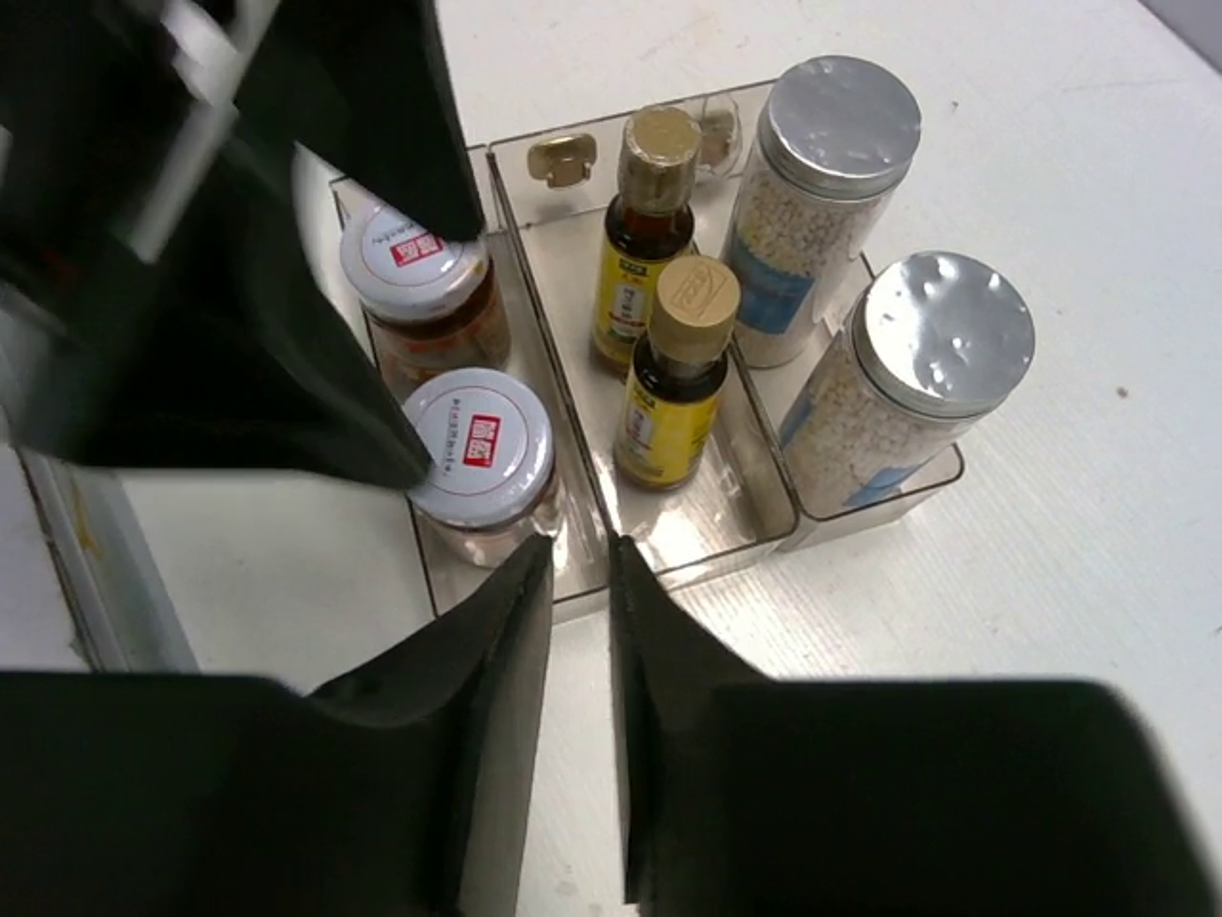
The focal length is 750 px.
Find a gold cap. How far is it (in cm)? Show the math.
Position in the image: (697, 287)
Endpoints: (681, 362), (706, 256)
Size in pixels = √((706 - 681)² + (362 - 256)²) = 109 px
True size ≈ 3.6 cm
Depth = focal length · true size / size in pixels = 750 · 3.6 / 109 = 24.8 cm
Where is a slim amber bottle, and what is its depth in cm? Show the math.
Position in the image: (652, 224)
Endpoints: (605, 234), (690, 245)
Size in pixels = √((690 - 605)² + (245 - 234)²) = 86 px
True size ≈ 3.5 cm
Depth = focal length · true size / size in pixels = 750 · 3.5 / 86 = 30.5 cm
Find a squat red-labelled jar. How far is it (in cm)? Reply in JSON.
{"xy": [430, 297], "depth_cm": 30.3}
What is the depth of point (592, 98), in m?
0.463
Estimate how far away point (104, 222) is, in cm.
12.7
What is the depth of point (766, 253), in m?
0.314
